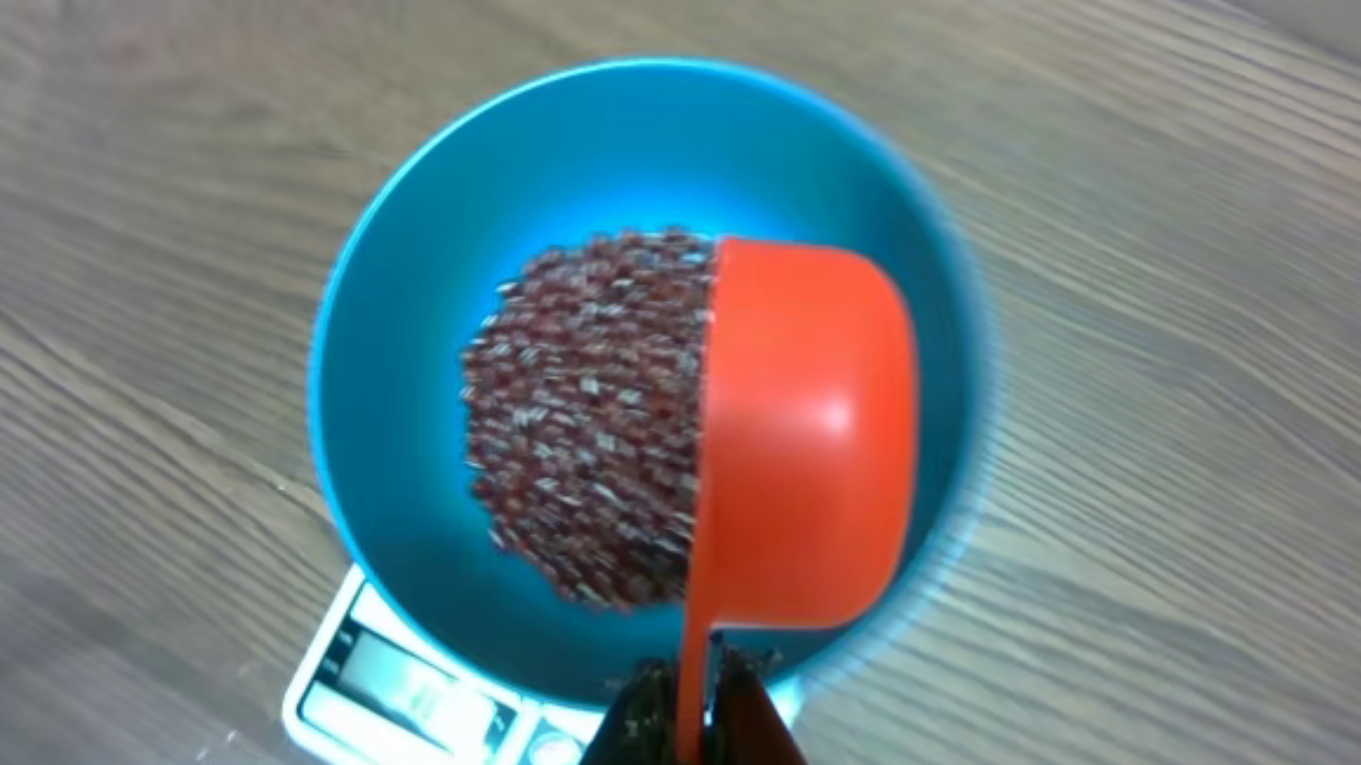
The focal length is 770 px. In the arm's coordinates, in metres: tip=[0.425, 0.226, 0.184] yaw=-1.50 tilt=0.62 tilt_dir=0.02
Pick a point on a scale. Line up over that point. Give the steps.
Scale: at (460, 744)
Where the gripper would land: (696, 616)
Error right in the image ≈ -0.076 m
Error up in the image ≈ -0.041 m
Image right, in the arm's axes = (cos(yaw), sin(yaw)) = (cos(-1.50), sin(-1.50)) = (0.071, -0.997)
Image up, in the arm's axes = (-sin(yaw), cos(yaw)) = (0.997, 0.071)
Move = error right × image right + error up × image up = -0.076 × (0.071, -0.997) + (-0.041) × (0.997, 0.071) = (-0.046, 0.073) m
New position = tip + move = (0.425, 0.226) + (-0.046, 0.073) = (0.379, 0.299) m
Length of the move = √((-0.046)² + 0.073²) = 0.086 m
Already lined up (within 0.02 m)? 0.086 ≥ 0.02, so no
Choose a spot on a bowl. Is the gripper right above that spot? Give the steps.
Bowl: at (641, 142)
Where the gripper would land: (696, 616)
Error right in the image ≈ -0.018 m
Error up in the image ≈ 0.139 m
Image right, in the arm's axes = (cos(yaw), sin(yaw)) = (cos(-1.50), sin(-1.50)) = (0.071, -0.997)
Image up, in the arm's axes = (-sin(yaw), cos(yaw)) = (0.997, 0.071)
Move = error right × image right + error up × image up = -0.018 × (0.071, -0.997) + 0.139 × (0.997, 0.071) = (0.137, 0.028) m
New position = tip + move = (0.425, 0.226) + (0.137, 0.028) = (0.562, 0.254) m
Length of the move = √(0.137² + 0.028²) = 0.140 m
Lined up (within 0.02 m)? 0.140 ≥ 0.02, so no
